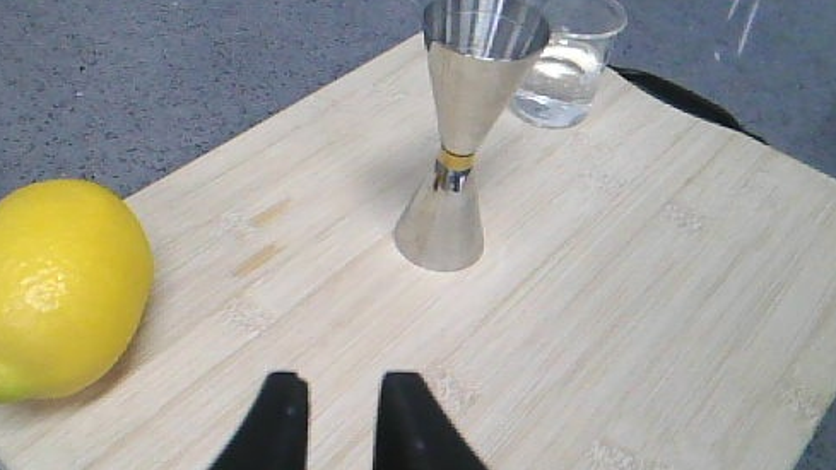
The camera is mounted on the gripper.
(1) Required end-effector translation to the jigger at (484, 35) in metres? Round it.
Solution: 0.06 m right, 0.02 m up, 0.22 m forward
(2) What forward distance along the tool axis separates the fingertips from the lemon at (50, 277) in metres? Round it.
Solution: 0.15 m
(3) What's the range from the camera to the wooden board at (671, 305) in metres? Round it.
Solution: 0.37 m
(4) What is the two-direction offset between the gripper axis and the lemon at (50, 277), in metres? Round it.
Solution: 0.09 m left, 0.05 m down
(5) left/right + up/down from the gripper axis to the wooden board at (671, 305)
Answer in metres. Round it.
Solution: 0.14 m right, 0.10 m down
